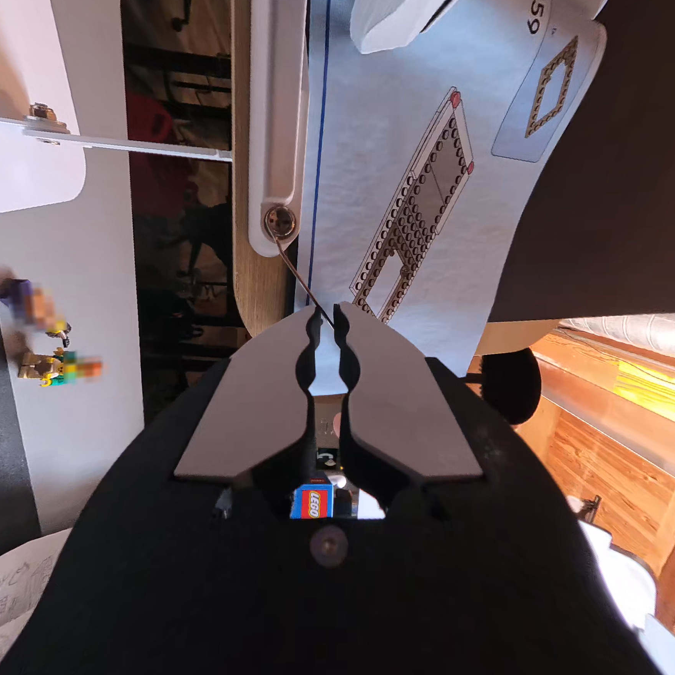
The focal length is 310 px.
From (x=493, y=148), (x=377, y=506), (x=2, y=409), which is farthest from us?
(x=377, y=506)

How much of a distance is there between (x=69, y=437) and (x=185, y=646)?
271 millimetres

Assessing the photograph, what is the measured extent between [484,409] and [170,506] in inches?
2.88

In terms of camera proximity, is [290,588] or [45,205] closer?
[290,588]

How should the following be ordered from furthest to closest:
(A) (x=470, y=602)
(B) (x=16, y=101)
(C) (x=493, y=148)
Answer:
1. (B) (x=16, y=101)
2. (C) (x=493, y=148)
3. (A) (x=470, y=602)

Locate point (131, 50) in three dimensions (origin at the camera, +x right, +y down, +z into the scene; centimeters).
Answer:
(-93.6, -130.7, 133.5)

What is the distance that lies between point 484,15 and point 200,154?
12.1 centimetres

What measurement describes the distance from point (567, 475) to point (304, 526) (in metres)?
3.820

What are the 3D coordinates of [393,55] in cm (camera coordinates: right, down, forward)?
(1.9, -9.8, 10.4)

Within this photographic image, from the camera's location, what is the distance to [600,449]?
2.661 meters

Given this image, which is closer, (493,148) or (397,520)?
(397,520)

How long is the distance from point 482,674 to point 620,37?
228 millimetres

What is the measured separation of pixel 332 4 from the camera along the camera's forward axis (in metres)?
0.093

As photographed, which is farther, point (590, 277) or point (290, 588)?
point (590, 277)

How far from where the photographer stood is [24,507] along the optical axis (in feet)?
0.654

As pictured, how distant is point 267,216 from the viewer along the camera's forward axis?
0.104 m

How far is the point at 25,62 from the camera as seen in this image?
0.160m

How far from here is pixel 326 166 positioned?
0.370ft

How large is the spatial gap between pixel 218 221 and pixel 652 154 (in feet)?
6.034

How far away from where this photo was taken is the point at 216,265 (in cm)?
210.5

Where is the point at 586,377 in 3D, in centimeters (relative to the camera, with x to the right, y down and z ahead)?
(169.9, 26.8, 218.3)

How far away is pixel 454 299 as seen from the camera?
16.8 cm

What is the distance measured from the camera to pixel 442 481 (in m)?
0.065
